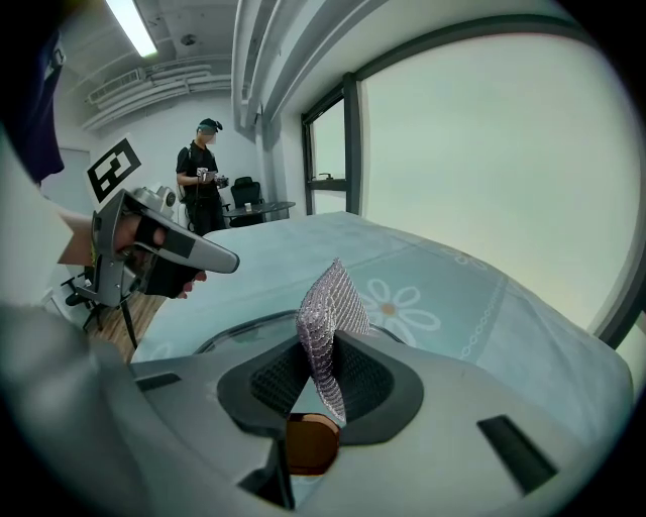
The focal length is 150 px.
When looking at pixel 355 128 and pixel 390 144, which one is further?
pixel 355 128

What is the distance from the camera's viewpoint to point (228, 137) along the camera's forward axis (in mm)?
1932

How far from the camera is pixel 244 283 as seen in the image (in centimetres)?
29.6

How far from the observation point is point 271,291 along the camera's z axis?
27.3 centimetres

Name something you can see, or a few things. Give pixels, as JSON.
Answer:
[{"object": "mesh scrub cloth", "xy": [326, 323]}]

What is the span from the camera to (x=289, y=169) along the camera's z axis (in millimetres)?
1710

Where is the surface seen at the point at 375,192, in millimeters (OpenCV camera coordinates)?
(390, -475, 1041)

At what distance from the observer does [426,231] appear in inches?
30.49

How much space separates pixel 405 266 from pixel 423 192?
0.658 metres

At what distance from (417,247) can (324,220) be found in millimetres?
426

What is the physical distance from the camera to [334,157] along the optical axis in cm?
133.3

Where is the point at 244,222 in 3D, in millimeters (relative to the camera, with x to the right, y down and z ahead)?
(-1216, -532, 2192)

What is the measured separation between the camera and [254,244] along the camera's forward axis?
0.478 m

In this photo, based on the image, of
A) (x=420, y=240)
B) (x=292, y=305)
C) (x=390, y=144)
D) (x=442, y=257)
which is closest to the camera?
(x=292, y=305)

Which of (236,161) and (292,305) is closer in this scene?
(292,305)

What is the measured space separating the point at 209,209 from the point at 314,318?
168.5cm

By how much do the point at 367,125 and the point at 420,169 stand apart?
0.555 metres

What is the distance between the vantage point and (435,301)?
226 mm
